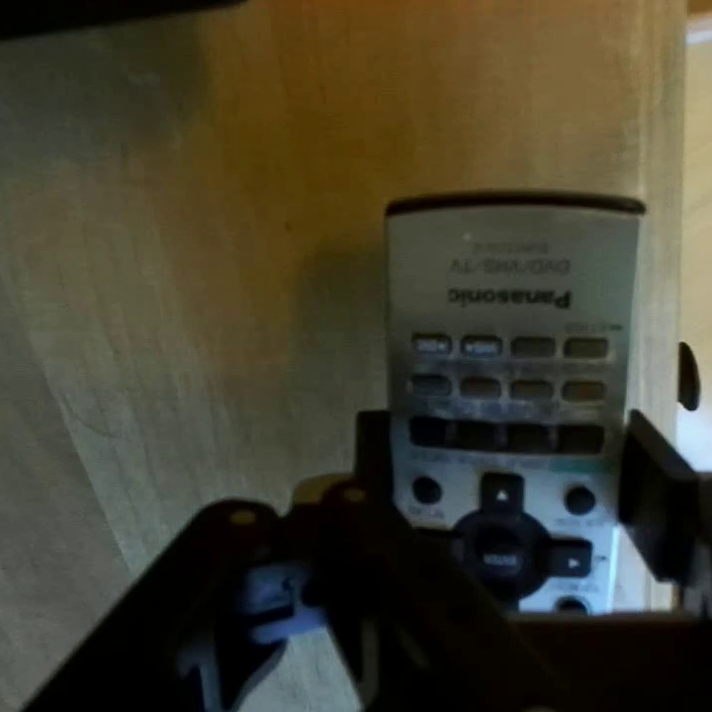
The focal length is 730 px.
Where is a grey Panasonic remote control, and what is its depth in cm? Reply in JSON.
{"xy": [508, 263], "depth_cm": 14.0}
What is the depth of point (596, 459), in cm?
14.9
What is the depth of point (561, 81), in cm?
17.9
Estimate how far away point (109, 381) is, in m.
0.225
